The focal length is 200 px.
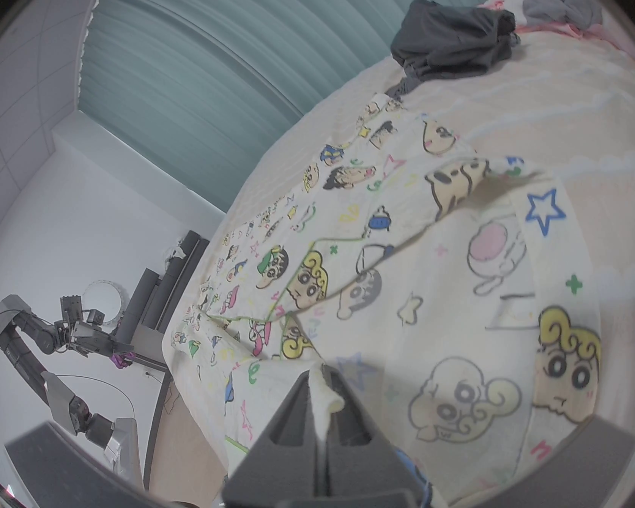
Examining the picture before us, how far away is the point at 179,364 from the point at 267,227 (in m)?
0.368

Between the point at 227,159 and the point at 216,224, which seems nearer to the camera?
the point at 227,159

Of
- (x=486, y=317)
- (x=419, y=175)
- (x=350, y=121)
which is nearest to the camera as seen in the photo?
(x=486, y=317)

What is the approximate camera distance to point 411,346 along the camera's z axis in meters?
0.088

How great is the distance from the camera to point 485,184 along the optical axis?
91mm

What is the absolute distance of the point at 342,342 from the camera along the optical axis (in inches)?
4.72

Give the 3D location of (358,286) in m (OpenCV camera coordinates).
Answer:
(0.030, 0.023, 0.137)

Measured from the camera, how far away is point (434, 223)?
109 mm

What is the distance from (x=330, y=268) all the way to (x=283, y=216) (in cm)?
19.5

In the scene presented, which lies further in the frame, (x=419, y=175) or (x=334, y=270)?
(x=334, y=270)

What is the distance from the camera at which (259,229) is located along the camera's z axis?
1.232ft

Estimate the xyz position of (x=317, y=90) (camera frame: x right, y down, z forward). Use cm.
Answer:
(0.3, -115.0, 115.5)

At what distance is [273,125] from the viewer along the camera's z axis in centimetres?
142.9

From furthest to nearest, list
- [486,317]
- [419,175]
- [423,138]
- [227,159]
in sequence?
[227,159], [423,138], [419,175], [486,317]

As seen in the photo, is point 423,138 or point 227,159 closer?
point 423,138

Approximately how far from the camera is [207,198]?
2.218m

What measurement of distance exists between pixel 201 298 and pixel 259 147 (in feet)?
5.361

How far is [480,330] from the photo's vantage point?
6.9cm

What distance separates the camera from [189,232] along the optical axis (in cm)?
204.2

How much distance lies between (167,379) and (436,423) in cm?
269.1

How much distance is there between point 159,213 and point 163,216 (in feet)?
0.145

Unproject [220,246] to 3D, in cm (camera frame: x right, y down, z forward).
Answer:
(-30.5, -2.6, 58.2)

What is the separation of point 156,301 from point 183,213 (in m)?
1.037
